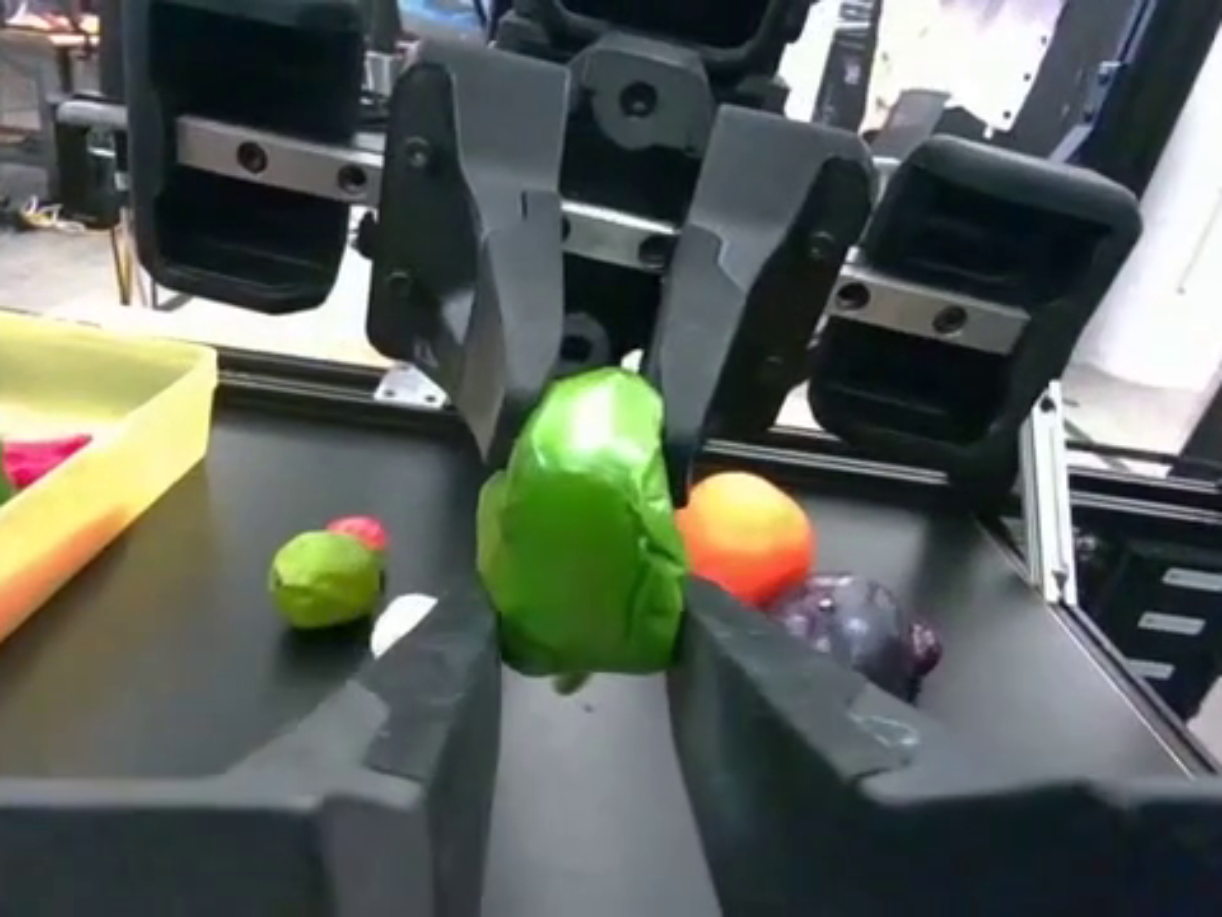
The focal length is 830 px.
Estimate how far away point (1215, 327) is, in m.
3.43
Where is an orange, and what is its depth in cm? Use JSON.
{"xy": [742, 520], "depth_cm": 41.4}
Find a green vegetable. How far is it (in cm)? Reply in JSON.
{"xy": [584, 569], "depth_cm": 9.0}
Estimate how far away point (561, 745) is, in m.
0.35
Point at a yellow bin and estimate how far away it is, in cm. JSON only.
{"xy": [34, 378], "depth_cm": 54.1}
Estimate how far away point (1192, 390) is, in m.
3.57
